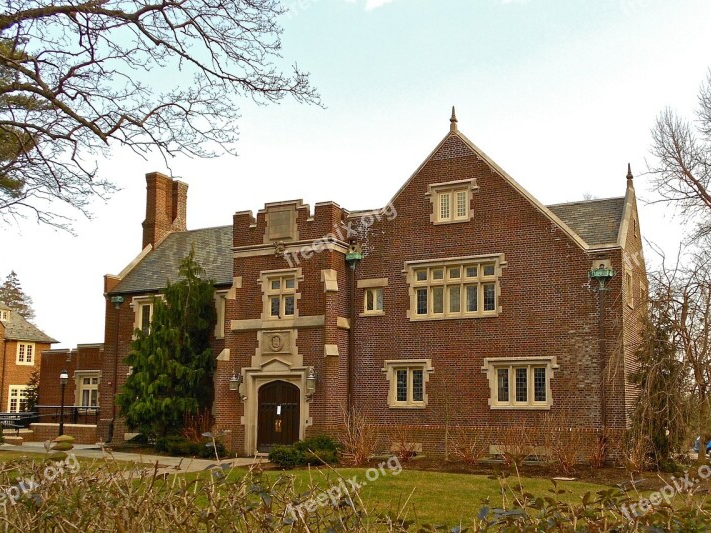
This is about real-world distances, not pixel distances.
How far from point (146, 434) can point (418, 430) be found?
992 centimetres

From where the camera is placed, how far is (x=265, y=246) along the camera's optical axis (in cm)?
2618

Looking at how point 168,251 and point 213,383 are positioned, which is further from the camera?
point 168,251

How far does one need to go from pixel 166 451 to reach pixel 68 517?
836 inches

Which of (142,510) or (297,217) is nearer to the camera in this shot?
(142,510)

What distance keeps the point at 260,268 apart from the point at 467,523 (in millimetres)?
16438

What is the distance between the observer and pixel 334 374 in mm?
24353

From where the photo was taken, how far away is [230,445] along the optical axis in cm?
2555

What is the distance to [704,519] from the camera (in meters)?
4.82

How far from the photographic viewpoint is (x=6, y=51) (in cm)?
1154

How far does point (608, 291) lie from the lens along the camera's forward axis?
2162cm

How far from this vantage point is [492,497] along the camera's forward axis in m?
14.0

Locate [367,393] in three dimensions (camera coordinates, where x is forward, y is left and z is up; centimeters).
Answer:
(2468, -37, -389)

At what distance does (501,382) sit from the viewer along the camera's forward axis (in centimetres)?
2297

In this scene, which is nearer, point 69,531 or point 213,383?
point 69,531

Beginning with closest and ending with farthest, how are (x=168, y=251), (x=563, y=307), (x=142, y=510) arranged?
(x=142, y=510)
(x=563, y=307)
(x=168, y=251)

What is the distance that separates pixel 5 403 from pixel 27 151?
41248 mm

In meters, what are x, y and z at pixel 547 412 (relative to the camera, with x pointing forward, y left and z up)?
(21.92, -5.24, -3.98)

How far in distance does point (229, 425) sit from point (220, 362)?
2045 millimetres

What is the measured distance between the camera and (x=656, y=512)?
16.2 ft

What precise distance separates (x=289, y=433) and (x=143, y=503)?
20.3 metres

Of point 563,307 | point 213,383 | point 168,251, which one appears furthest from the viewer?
point 168,251

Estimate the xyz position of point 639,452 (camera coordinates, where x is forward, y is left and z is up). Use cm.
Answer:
(1900, -673, -441)
